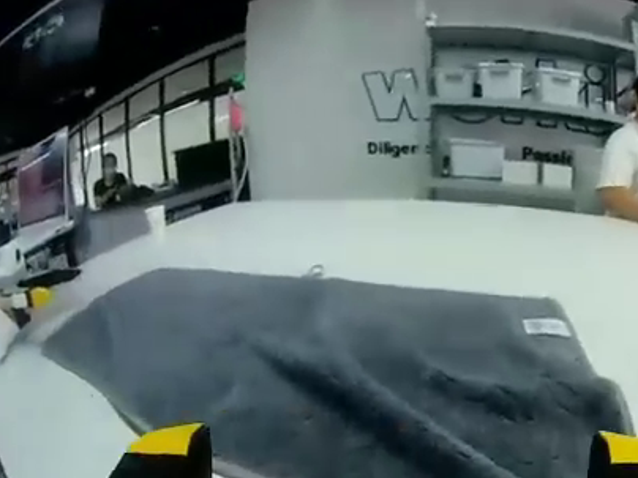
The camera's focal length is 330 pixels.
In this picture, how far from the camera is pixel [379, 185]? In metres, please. 2.863
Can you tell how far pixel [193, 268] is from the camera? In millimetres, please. 619
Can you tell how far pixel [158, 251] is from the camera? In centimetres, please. 80.8
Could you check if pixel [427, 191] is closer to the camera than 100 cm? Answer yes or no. no
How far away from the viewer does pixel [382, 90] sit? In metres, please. 2.625
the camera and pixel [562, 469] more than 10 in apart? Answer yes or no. no
